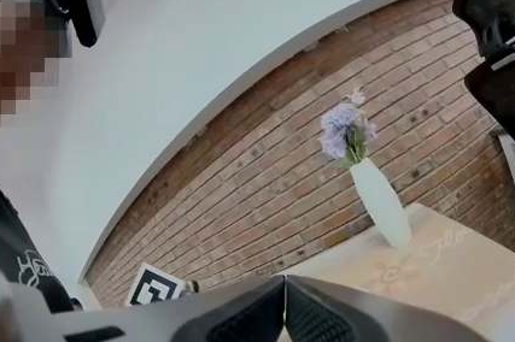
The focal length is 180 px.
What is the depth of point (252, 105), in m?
0.742
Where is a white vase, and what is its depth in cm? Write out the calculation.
Location: (382, 204)
Opposite edges: (368, 211), (397, 195)
Size in pixels = sqrt((397 - 368)^2 + (211 - 195)^2) = 33 px
Physical size: about 7.0 cm
Depth = focal length * physical size / size in pixels = 180 * 7.0 / 33 = 38.2 cm
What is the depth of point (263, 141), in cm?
75.0
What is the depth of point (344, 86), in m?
0.645
